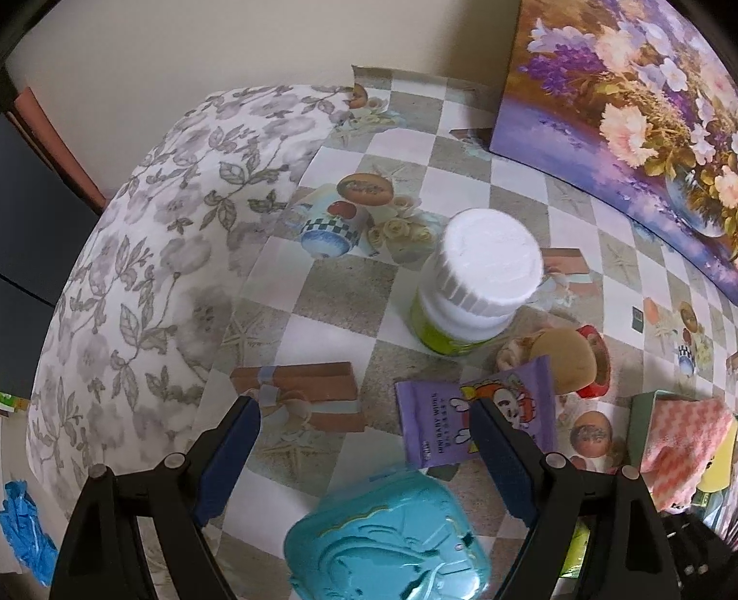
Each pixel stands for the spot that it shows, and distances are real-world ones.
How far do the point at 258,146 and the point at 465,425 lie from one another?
357mm

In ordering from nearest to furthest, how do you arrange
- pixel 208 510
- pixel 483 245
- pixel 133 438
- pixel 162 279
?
pixel 208 510 < pixel 483 245 < pixel 133 438 < pixel 162 279

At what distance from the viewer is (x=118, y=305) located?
233mm

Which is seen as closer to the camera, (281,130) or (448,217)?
(448,217)

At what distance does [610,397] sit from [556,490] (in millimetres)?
215

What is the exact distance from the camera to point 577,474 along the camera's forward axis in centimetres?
5.8

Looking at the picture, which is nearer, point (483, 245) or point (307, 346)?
point (483, 245)

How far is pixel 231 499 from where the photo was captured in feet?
0.551

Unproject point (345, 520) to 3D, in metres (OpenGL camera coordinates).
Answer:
(-0.009, -0.090, -0.097)

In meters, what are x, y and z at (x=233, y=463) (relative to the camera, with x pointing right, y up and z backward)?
(-0.045, -0.054, -0.080)

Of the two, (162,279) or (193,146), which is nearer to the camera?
(162,279)

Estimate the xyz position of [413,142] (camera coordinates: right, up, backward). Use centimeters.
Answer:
(5.0, 17.8, -29.8)

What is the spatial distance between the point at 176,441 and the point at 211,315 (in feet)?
0.369

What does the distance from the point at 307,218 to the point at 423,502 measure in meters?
0.236

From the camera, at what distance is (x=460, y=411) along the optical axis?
0.562ft

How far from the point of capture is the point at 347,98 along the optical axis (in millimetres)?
340

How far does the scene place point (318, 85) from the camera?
362mm

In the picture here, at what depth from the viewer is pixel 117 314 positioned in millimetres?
229

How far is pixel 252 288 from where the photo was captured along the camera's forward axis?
0.233m

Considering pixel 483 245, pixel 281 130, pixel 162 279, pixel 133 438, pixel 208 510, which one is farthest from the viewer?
pixel 281 130

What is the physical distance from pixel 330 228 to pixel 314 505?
0.730ft

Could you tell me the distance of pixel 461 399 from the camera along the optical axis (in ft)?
0.567

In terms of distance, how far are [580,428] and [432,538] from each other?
6.83 inches
